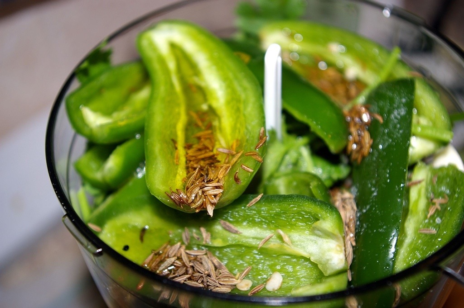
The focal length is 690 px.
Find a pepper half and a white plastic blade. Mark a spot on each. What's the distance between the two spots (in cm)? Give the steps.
Pepper half: at (235, 236), depth: about 18.7 cm
White plastic blade: at (273, 88), depth: about 21.1 cm
Difference across the image: about 4.4 cm
Depth difference = 21.1 - 18.7 = 2.4 cm
Total distance = sqrt(difference across the image^2 + depth difference^2) = sqrt(4.4^2 + 2.4^2) = 5.0 cm
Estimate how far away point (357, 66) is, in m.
0.253
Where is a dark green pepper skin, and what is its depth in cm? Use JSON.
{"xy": [383, 185], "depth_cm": 19.7}
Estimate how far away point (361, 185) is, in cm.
20.5
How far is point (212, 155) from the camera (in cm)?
19.3
